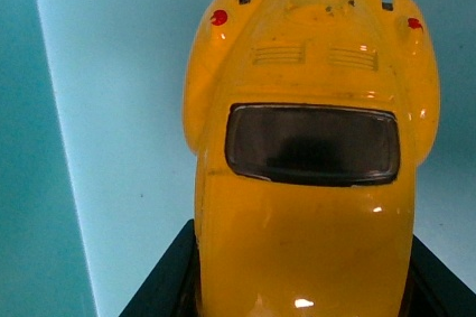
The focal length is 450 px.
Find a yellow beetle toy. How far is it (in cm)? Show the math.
Location: (306, 190)
Edges: (195, 181), (416, 181)
Size in the image = 416 − 195 = 221 px
True size ≈ 3.5 cm
Depth = focal length × true size ÷ size in the image = 450 × 3.5 ÷ 221 = 7.1 cm
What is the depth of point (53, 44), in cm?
14.7
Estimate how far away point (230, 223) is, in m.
0.070
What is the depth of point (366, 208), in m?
0.069
